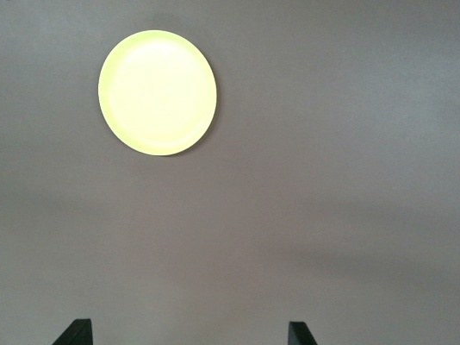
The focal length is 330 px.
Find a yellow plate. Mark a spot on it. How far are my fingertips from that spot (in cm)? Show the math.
Where the fingertips would meet: pixel (193, 329), depth ≈ 16.4 cm
Yellow plate: pixel (157, 91), depth ≈ 52.6 cm
Forward = object depth - fingertip depth = 52.6 - 16.4 = 36.2 cm
Right of the fingertips ≈ -8.2 cm
Down from the fingertips ≈ -24.4 cm
Distance = sqrt(forward^2 + right^2 + down^2) = sqrt(36.2^2 + (-8.2)^2 + (-24.4)^2) = 44.4 cm
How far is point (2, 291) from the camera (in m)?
0.661
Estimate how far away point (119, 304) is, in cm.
65.5
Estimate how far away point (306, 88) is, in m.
0.516
